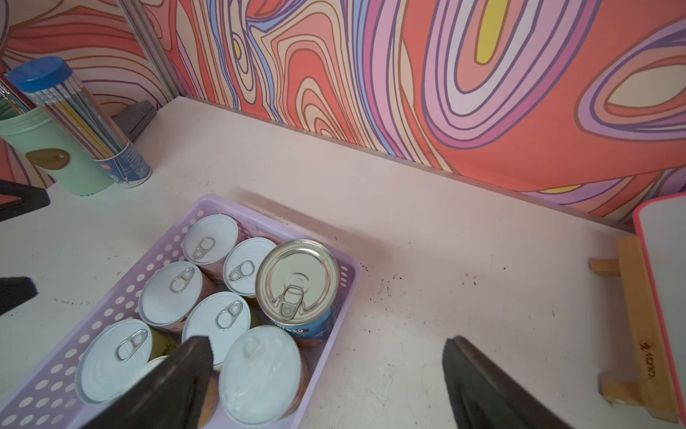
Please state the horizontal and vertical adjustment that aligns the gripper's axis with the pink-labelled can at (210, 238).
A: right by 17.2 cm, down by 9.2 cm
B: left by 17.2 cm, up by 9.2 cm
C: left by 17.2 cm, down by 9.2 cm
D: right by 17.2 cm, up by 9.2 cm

C: left by 17.2 cm, down by 9.2 cm

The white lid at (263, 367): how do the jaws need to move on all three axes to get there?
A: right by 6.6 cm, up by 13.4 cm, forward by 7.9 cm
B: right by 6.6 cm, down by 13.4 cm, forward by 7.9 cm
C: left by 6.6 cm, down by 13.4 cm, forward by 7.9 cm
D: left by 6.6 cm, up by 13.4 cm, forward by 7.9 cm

C: left by 6.6 cm, down by 13.4 cm, forward by 7.9 cm

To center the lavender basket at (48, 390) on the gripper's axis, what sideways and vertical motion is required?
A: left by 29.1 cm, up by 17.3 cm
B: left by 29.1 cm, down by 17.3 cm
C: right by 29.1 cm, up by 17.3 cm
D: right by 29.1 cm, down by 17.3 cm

B: left by 29.1 cm, down by 17.3 cm

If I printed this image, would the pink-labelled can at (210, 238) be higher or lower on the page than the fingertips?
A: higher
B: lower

A: higher

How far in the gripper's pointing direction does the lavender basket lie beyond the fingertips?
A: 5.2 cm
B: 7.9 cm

B: 7.9 cm

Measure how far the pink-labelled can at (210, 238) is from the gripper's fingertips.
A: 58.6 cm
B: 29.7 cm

B: 29.7 cm

